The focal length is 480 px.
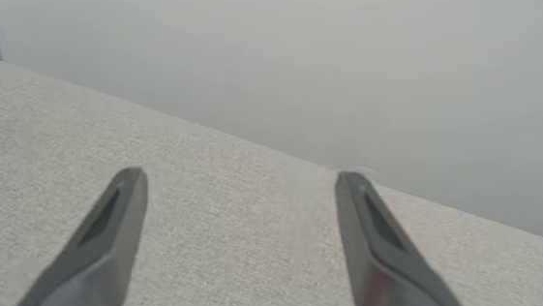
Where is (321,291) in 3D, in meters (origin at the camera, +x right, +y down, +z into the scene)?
(0.034, 0.095, 0.332)

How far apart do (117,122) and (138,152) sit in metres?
0.051

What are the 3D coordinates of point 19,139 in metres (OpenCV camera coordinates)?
(-0.220, -0.011, 0.394)

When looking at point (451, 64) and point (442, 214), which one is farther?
point (451, 64)

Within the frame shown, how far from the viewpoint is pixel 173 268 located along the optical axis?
0.323m

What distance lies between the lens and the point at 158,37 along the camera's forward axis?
667 mm

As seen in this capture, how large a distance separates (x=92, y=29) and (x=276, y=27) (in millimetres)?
304

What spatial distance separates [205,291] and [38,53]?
650 mm

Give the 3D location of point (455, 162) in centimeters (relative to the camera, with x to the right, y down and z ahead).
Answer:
(23.1, 1.1, 62.4)

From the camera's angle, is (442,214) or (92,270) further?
(442,214)

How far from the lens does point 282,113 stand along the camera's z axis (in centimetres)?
67.2

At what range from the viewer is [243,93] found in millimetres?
674

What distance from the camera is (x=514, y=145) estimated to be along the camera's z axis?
22.99 inches

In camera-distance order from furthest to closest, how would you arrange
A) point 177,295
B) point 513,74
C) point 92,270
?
point 513,74 → point 177,295 → point 92,270

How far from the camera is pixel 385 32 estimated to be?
55.1 cm

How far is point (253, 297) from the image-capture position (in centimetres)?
31.7

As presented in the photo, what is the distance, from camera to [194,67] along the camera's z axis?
0.677 meters

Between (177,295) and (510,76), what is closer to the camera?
(177,295)

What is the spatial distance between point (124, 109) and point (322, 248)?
9.61 inches

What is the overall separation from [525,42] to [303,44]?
23.8cm

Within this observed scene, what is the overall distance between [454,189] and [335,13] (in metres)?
0.283

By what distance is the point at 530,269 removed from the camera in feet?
1.293

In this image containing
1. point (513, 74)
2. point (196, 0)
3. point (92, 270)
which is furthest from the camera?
point (196, 0)
